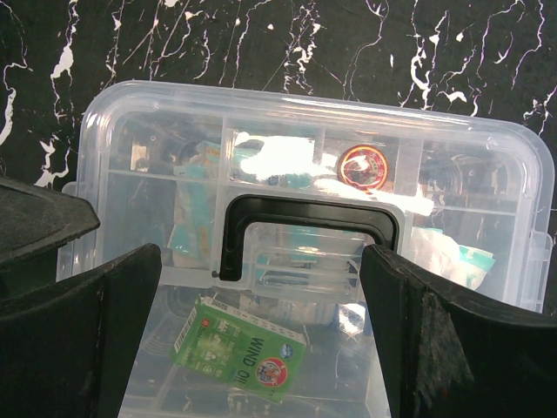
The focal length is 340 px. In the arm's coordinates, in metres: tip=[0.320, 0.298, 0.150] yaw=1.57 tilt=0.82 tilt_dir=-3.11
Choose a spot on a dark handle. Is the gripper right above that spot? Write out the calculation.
Dark handle: at (248, 209)
Spot straight below the gripper: (261, 248)
Offset right in the image: about -0.006 m
Offset up in the image: about 0.018 m
Image right, in the arm's axes = (cos(yaw), sin(yaw)) = (cos(1.57), sin(1.57)) = (0.001, 1.000)
Image up, in the arm's axes = (-sin(yaw), cos(yaw)) = (-1.000, 0.001)
Move = offset right * image right + offset up * image up = -0.006 * (0.001, 1.000) + 0.018 * (-1.000, 0.001) = (-0.018, -0.006) m
Target = tip + move = (0.320, 0.298) + (-0.018, -0.006) = (0.302, 0.292) m
Distance to move = sqrt((-0.018)^2 + (-0.006)^2) = 0.019 m
Lined up (within 0.02 m)? 0.019 < 0.02, so yes
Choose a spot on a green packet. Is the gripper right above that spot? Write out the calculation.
Green packet: at (235, 347)
Spot straight below the gripper: (261, 248)
Offset right in the image: about -0.013 m
Offset up in the image: about -0.049 m
Image right, in the arm's axes = (cos(yaw), sin(yaw)) = (cos(1.57), sin(1.57)) = (0.001, 1.000)
Image up, in the arm's axes = (-sin(yaw), cos(yaw)) = (-1.000, 0.001)
Move = offset right * image right + offset up * image up = -0.013 * (0.001, 1.000) + (-0.049) * (-1.000, 0.001) = (0.049, -0.013) m
Target = tip + move = (0.320, 0.298) + (0.049, -0.013) = (0.369, 0.285) m
Distance to move = sqrt(0.049^2 + (-0.013)^2) = 0.051 m
Lined up (within 0.02 m)? 0.051 >= 0.02, so no
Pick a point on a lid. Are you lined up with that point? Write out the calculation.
Lid: at (459, 186)
Spot straight below the gripper: (261, 248)
Offset right in the image: about 0.090 m
Offset up in the image: about 0.028 m
Image right, in the arm's axes = (cos(yaw), sin(yaw)) = (cos(1.57), sin(1.57)) = (0.001, 1.000)
Image up, in the arm's axes = (-sin(yaw), cos(yaw)) = (-1.000, 0.001)
Move = offset right * image right + offset up * image up = 0.090 * (0.001, 1.000) + 0.028 * (-1.000, 0.001) = (-0.028, 0.090) m
Target = tip + move = (0.320, 0.298) + (-0.028, 0.090) = (0.292, 0.388) m
Distance to move = sqrt((-0.028)^2 + 0.090^2) = 0.094 m
Lined up (within 0.02 m)? 0.094 >= 0.02, so no
